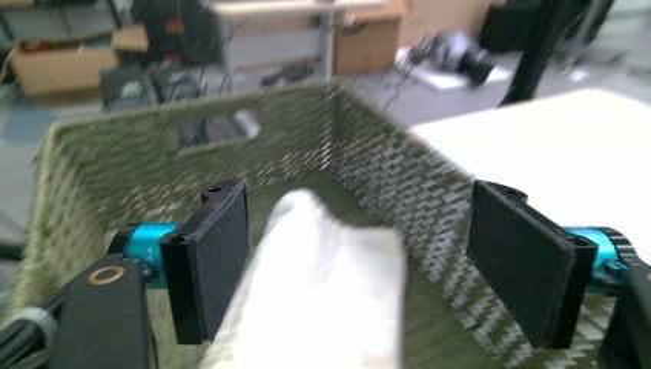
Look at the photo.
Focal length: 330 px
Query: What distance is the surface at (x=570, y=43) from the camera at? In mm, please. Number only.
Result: 3154
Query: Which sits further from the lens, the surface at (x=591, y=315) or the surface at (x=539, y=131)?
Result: surface at (x=539, y=131)
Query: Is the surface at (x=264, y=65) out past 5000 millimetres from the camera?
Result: Nope.
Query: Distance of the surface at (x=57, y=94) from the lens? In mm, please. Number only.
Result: 2046
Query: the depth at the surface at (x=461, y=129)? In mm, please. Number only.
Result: 534
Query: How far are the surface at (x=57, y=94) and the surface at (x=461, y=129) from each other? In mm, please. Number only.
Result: 2457
